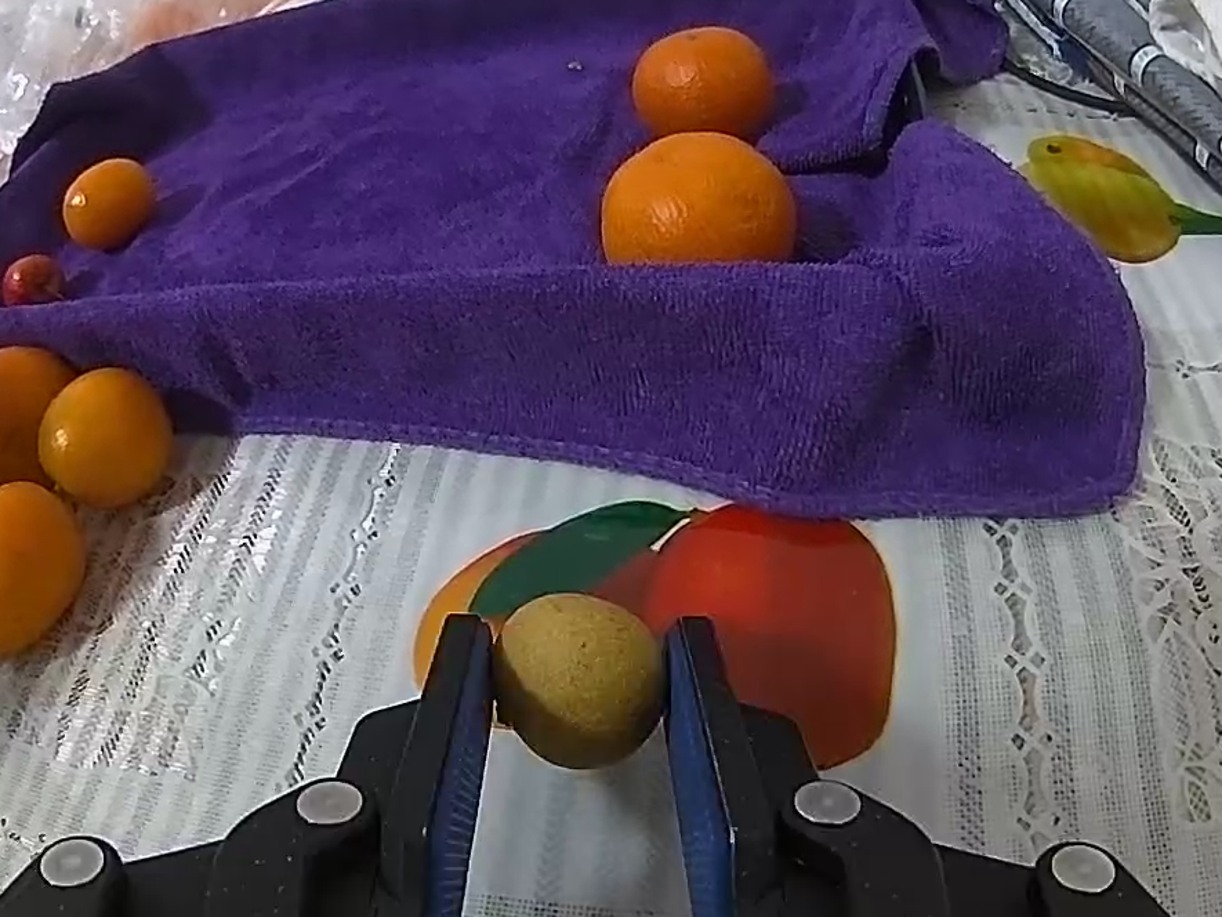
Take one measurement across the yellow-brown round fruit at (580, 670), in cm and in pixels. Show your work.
Actual size ≈ 2.4 cm
Edges: (580, 594), (580, 769)
Apparent size = 769 - 594 = 175 px
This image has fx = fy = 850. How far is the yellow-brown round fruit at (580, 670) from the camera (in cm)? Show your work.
Depth = focal length · actual size / apparent size = 850 · 2.4 / 175 = 11.7 cm
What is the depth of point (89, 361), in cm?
19.1
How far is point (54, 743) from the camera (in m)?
0.145
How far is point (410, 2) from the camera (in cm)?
31.2
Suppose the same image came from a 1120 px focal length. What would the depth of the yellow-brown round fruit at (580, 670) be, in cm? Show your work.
Depth = focal length · actual size / apparent size = 1120 · 2.4 / 175 = 15.4 cm
